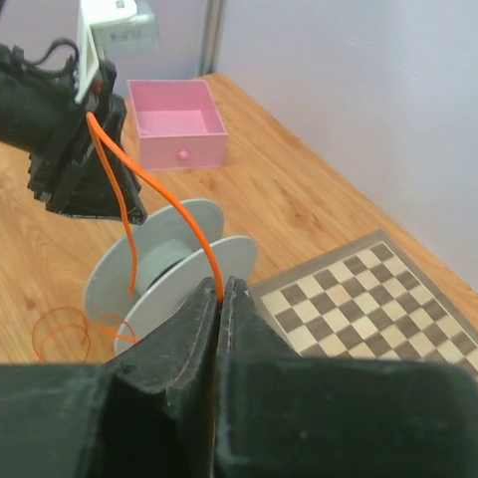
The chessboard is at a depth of 61.8cm.
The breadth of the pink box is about 16.7cm.
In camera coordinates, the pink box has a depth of 84.8cm.
